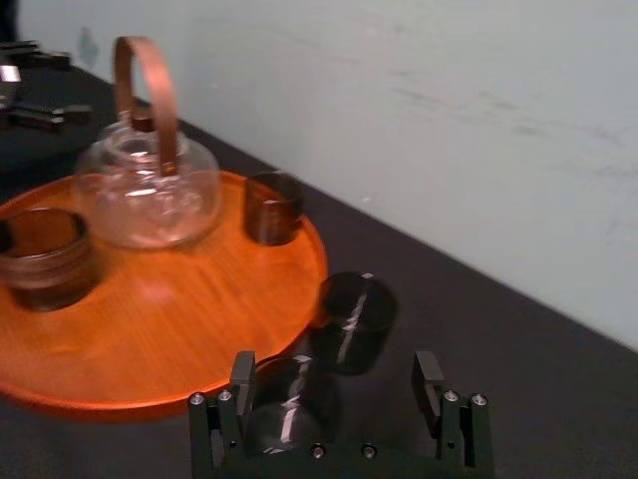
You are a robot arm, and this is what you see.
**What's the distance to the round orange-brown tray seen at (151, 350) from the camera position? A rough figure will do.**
roughly 12 inches

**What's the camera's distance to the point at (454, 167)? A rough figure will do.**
roughly 17 inches

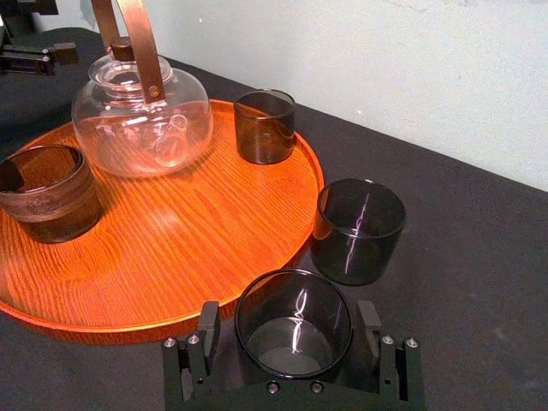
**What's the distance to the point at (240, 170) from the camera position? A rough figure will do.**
roughly 14 inches

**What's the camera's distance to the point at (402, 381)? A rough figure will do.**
roughly 6 inches

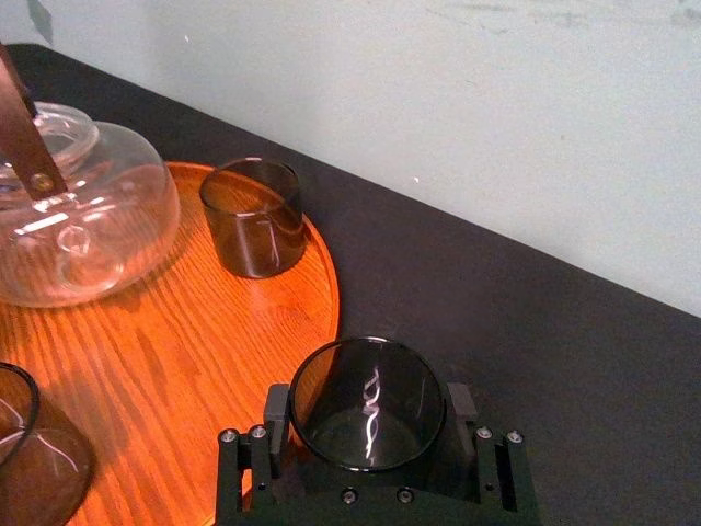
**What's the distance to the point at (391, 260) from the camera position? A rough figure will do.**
roughly 13 inches

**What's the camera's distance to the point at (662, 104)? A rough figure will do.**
roughly 10 inches

